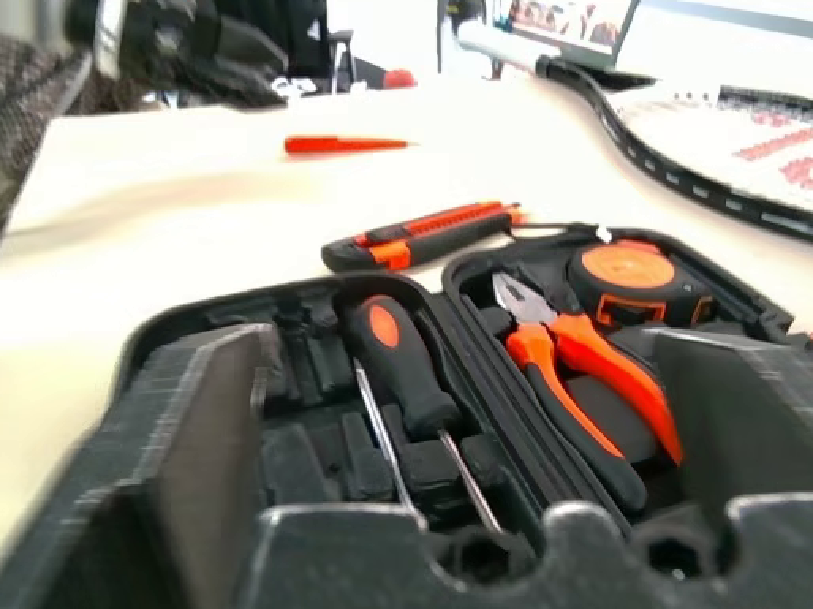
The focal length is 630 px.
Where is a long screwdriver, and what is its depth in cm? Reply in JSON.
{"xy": [394, 347], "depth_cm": 27.1}
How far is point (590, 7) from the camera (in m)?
0.942
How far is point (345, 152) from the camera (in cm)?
54.1
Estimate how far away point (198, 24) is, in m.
0.395
